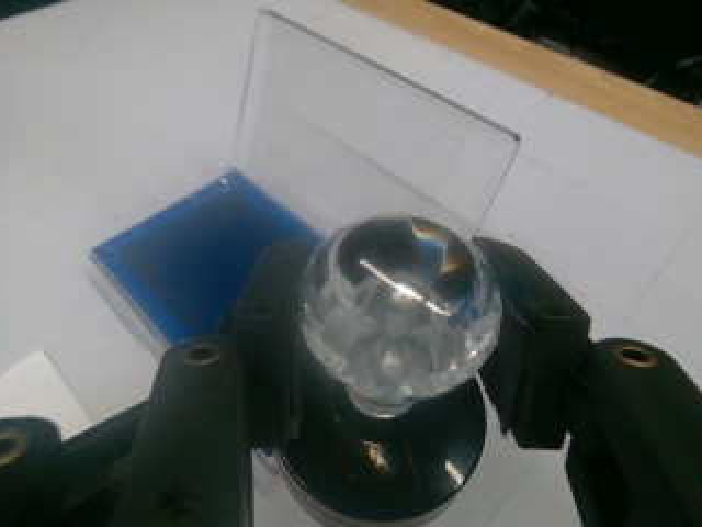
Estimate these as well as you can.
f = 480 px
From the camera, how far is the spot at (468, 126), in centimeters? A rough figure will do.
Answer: About 17 cm.
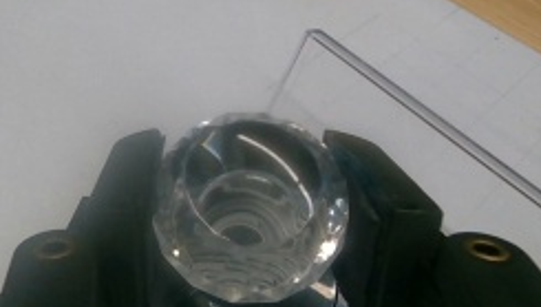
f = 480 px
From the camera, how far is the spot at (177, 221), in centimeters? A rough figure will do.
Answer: About 8 cm.
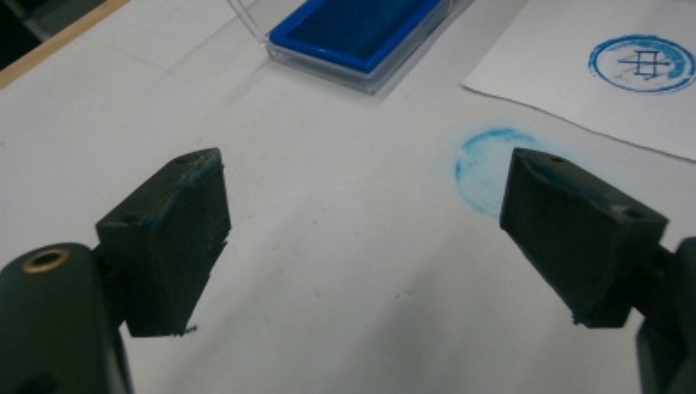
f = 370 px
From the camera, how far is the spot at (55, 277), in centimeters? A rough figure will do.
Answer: About 6 cm.
